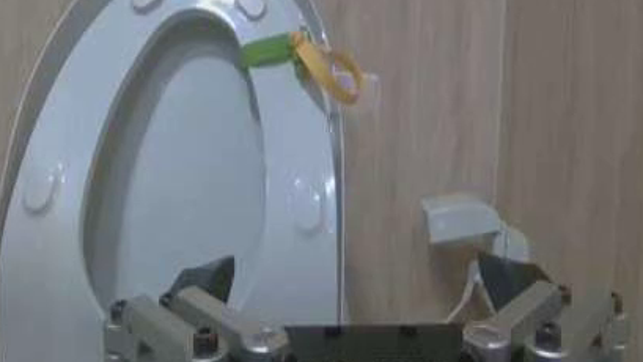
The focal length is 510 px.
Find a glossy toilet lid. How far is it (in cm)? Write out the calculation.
Position in the image: (157, 158)
Edge pixels: (5, 170), (340, 170)
Size in the image = 340 - 5 = 335 px
Actual size ≈ 37.7 cm
Depth = focal length × actual size / size in the image = 510 × 37.7 / 335 = 57.4 cm
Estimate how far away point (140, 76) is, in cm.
62.5
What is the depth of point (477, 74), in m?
0.90
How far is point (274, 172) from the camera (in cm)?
55.4
